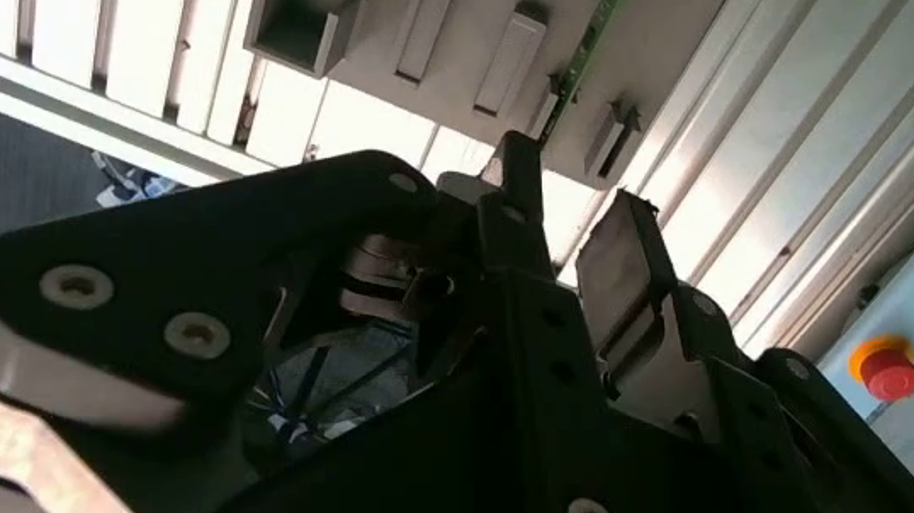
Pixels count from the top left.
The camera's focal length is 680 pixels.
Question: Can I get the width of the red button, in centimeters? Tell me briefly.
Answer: To fit around the red button, the fingers should spread 2.7cm.

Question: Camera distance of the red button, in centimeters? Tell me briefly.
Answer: The range from the camera to the red button is 37.1cm.

